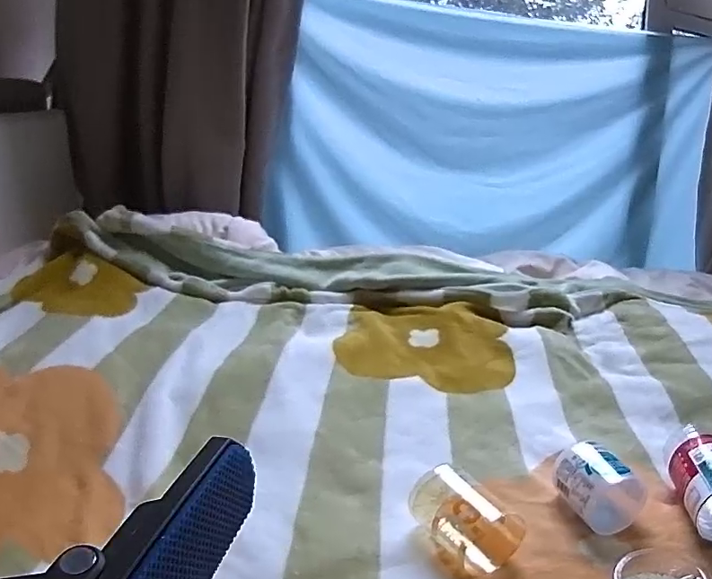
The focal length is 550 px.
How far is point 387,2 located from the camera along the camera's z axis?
45.88 inches

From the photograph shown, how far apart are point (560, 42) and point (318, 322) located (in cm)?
90.8

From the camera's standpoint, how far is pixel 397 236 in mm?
1318

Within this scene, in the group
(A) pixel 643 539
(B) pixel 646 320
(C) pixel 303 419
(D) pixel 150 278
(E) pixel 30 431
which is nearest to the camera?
(A) pixel 643 539

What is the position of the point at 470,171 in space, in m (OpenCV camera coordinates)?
(0.266, -0.281, 1.264)

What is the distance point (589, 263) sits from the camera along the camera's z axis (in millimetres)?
1013

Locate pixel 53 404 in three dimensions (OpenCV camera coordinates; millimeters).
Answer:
(-316, 113, 497)

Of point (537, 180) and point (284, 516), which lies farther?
point (537, 180)

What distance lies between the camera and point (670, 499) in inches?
16.68

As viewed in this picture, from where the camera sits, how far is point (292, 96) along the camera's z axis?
1246 mm

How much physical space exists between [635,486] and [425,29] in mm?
1102

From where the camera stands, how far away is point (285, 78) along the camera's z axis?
3.736ft

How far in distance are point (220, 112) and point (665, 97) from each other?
1.051m

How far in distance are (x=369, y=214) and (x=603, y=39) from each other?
71.6 centimetres

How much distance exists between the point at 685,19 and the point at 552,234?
2.216 ft

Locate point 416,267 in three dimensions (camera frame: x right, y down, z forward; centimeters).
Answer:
(9.7, -3.7, 89.3)

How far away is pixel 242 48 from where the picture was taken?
1027mm

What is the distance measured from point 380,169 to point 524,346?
0.686 metres

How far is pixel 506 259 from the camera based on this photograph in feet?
3.523

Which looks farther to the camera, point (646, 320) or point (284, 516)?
point (646, 320)

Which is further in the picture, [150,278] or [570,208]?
[570,208]

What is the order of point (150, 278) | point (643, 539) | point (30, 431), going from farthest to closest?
point (150, 278), point (30, 431), point (643, 539)

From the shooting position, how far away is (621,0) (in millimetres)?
1139
